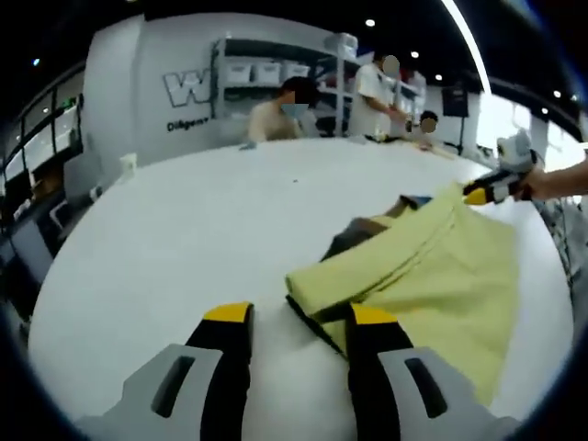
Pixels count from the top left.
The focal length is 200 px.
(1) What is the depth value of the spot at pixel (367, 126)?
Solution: 139 centimetres.
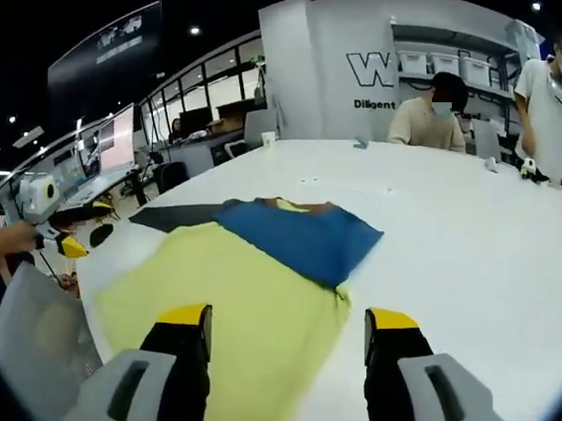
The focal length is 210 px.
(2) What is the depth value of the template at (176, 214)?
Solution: 50 centimetres.
